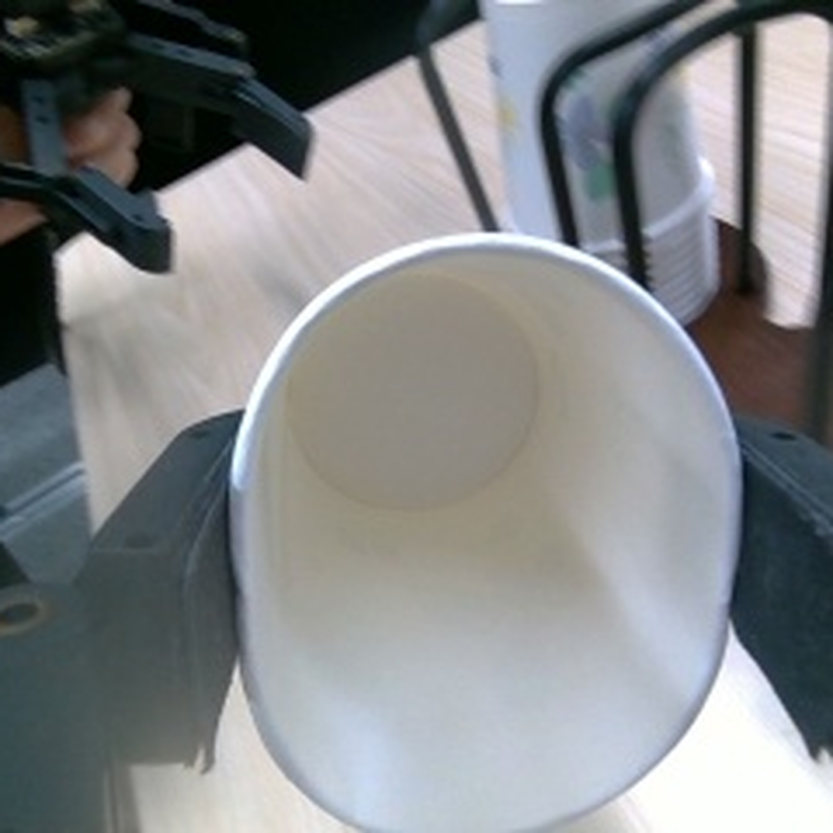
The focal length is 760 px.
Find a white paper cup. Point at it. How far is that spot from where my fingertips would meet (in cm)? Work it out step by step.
Where the fingertips would meet: at (474, 459), depth ≈ 11.2 cm
White paper cup: at (484, 459), depth ≈ 15.4 cm
Ahead = object depth − fingertip depth = 15.4 − 11.2 = 4.2 cm
Right of the fingertips ≈ 0.5 cm
Down from the fingertips ≈ 0.3 cm
Distance = √(ahead² + right² + down²) = √(4.2² + 0.5² + 0.3²) = 4.2 cm
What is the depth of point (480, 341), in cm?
13.7
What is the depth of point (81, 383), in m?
0.403
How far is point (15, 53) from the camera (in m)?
0.269
